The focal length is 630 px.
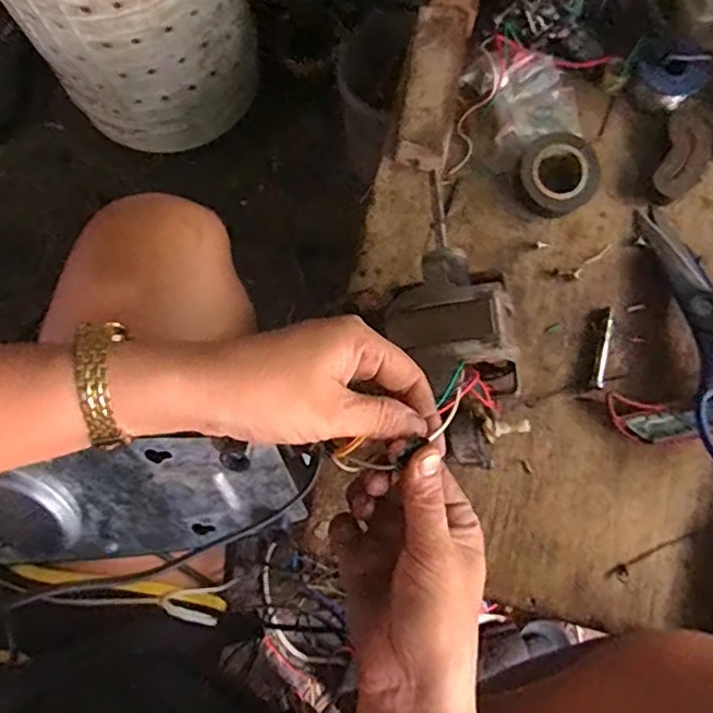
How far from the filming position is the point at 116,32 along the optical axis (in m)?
0.602

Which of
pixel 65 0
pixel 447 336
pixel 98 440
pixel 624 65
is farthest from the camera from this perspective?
pixel 65 0

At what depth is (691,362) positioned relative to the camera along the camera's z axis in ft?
1.483

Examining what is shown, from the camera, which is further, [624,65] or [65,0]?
[65,0]

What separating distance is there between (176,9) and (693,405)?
57.8cm

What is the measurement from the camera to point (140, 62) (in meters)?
0.650

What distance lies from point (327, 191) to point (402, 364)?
1.930 ft

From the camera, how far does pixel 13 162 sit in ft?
2.812

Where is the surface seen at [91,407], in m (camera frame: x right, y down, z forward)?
(-0.111, 0.021, 0.264)

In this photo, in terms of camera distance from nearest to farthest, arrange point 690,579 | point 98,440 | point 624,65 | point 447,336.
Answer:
point 98,440 < point 447,336 < point 690,579 < point 624,65

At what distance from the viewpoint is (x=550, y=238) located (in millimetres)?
489

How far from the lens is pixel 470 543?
12.88 inches

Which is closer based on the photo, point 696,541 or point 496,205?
point 696,541

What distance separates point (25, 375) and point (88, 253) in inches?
6.95

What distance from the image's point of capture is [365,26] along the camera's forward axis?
2.779 feet

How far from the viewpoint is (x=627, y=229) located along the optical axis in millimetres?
484

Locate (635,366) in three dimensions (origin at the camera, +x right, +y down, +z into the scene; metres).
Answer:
(0.202, 0.007, 0.462)

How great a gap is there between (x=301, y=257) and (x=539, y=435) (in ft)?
1.568

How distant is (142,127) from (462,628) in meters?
0.703

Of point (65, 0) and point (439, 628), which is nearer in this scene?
point (439, 628)

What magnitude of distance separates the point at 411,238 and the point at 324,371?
0.752 feet

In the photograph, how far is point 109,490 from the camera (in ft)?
1.164

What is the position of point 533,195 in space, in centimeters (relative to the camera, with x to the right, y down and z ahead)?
(13.6, -12.4, 48.2)
